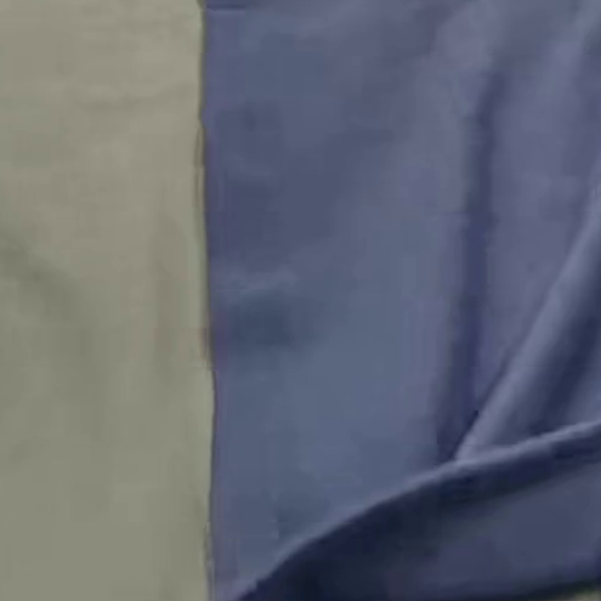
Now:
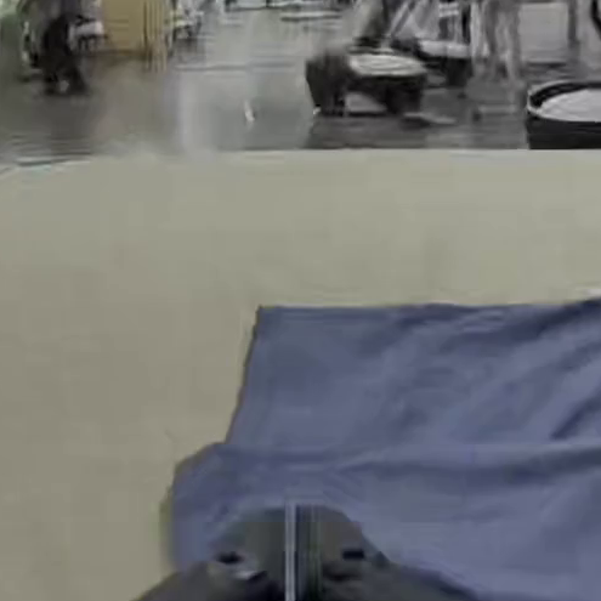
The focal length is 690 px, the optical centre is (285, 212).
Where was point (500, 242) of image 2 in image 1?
out of view
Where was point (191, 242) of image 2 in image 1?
out of view
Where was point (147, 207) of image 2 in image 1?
out of view
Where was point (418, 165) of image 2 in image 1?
out of view
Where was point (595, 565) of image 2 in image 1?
out of view
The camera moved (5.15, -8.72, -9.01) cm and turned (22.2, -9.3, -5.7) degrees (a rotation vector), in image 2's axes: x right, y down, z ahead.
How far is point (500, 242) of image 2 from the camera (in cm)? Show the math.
In image 1: out of view, so can't triangulate
Depth ≈ 73.0 cm
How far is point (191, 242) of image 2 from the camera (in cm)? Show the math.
In image 1: out of view, so can't triangulate
Depth ≈ 76.4 cm
